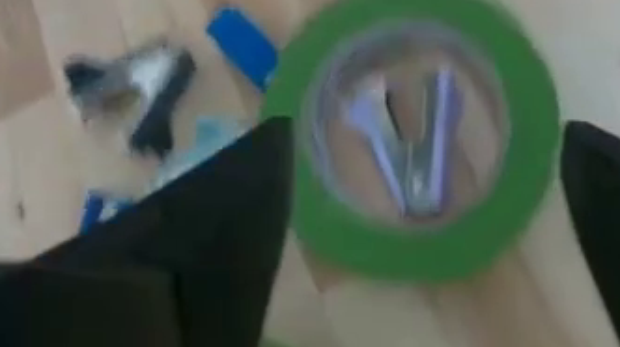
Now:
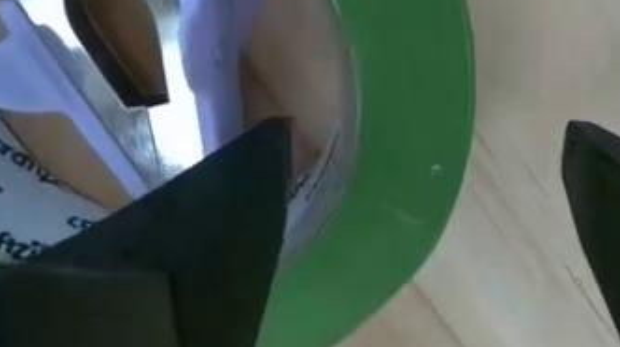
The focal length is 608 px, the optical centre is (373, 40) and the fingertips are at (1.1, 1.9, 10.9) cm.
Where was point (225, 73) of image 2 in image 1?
[447, 128]
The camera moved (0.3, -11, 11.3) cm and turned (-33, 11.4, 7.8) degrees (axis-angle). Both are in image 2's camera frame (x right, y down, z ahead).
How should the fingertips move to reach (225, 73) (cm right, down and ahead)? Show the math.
In image 1: (447, 128)
Lens distortion: small
Corrected for the turn = (447, 128) rotated by (33, -11.4, -7.8) degrees = (310, -244)
Disparity in y = -244 - 73 = -317 px
Pixels from centre = -244 - 40 = -284 px
Depth = (focal length * move down - pixels from centre * move ahead) / disparity = (608 * (-11) - (-284) * 11.3) / (-317) = (-6688 - (-3209.2)) / (-317) = -3478.8 / (-317) = 11.0 cm
Right of the camera = (x - centre x) * depth / focal length = (225 - 373) * 11.0 / 608 = -2.7 cm
Down from the camera = (y - centre y) * depth / focal length = (73 - 40) * 11.0 / 608 = 0.6 cm
Offset = (right, down, depth) - fingertips = (-2.7, 0.6, 11.0) - (1.1, 1.9, 10.9) = (-3.8, -1.3, 0.1) cm
Would closing now pinch that exact spot? maybe
